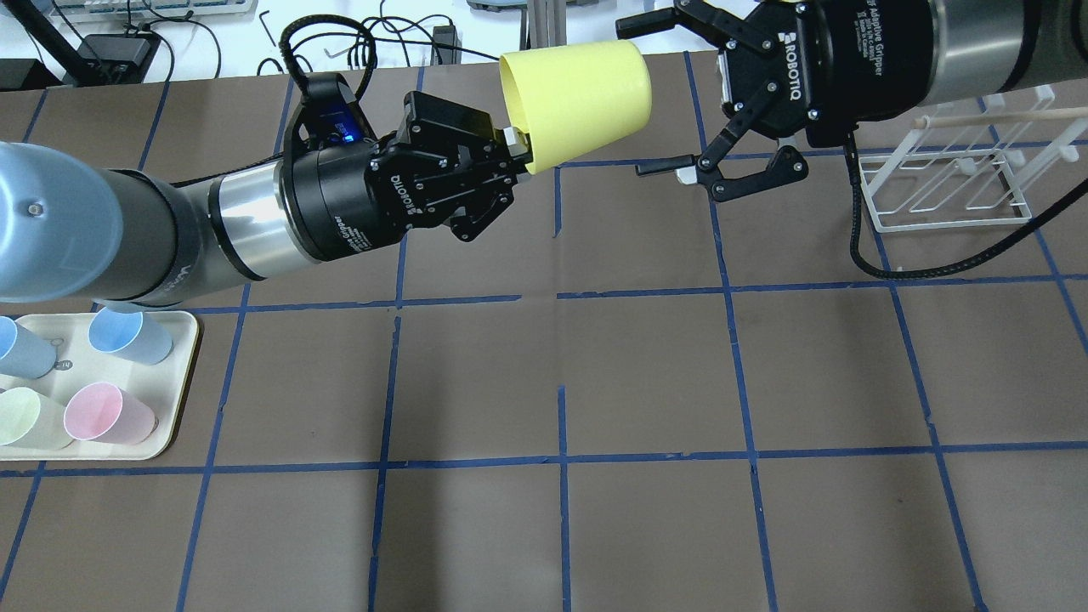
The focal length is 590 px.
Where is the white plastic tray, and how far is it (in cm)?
(78, 362), 87.7 cm
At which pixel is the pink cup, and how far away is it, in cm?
(98, 411), 80.6 cm
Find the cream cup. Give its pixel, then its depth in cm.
(28, 418), 78.9 cm
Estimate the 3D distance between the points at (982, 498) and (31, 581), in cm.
120.6
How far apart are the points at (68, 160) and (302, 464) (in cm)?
58.3
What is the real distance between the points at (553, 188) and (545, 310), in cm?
21.7
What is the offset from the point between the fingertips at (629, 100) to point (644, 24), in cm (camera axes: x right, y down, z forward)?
0.8, -4.4, -1.5
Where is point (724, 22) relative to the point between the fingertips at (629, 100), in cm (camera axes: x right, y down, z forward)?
5.4, -3.7, -3.2
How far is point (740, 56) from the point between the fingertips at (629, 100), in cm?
7.3
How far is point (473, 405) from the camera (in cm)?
82.4
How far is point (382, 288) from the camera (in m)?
0.904
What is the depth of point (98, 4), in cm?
129.0
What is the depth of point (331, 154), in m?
0.391
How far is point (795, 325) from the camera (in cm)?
84.2
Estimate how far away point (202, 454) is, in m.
0.815
